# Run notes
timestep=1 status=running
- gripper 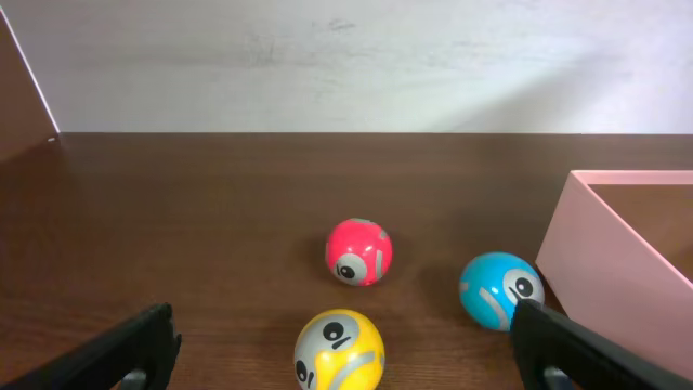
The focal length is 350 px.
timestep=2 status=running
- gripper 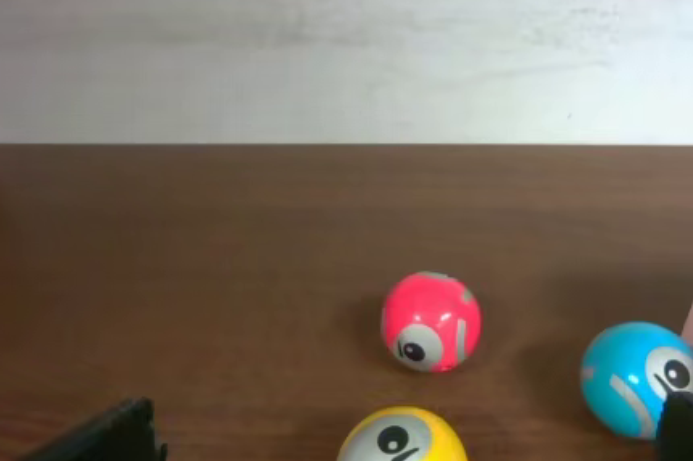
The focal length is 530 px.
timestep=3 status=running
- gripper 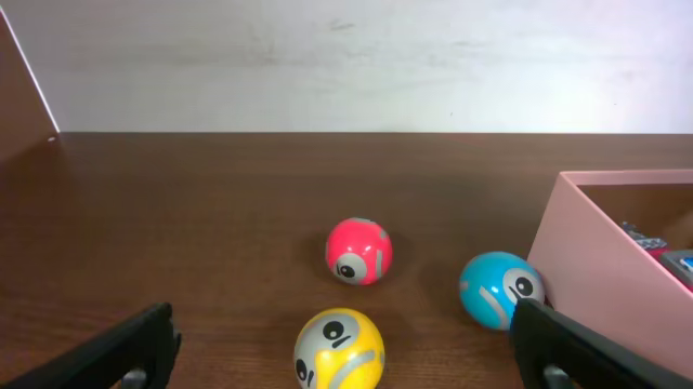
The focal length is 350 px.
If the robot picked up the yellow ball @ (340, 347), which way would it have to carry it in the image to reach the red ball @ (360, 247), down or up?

up

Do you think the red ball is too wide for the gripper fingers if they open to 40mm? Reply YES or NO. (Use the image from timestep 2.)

YES

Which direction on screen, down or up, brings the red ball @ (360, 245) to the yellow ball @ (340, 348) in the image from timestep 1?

down

